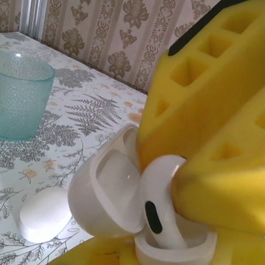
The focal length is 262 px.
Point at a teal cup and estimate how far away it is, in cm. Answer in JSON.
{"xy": [19, 94], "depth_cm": 29.8}
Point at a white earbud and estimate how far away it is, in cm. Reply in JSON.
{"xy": [157, 203], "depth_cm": 6.1}
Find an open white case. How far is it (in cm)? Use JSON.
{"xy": [176, 258], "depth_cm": 5.8}
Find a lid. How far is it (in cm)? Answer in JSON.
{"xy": [101, 194], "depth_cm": 5.7}
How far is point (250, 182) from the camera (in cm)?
5.2
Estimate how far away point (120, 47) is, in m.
0.678
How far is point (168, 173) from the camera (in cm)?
6.2
